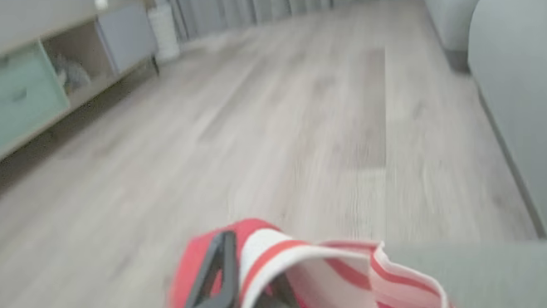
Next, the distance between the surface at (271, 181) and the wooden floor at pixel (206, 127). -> 0.61 m.
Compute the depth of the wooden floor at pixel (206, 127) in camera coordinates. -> 1.76 m.
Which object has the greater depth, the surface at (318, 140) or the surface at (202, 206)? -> The surface at (318, 140).
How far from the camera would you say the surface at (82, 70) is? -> 2.32 m.
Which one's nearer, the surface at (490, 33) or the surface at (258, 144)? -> The surface at (490, 33).
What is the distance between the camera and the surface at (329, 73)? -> 2.03 m.
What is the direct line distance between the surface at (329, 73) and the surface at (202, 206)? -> 1.09 m.
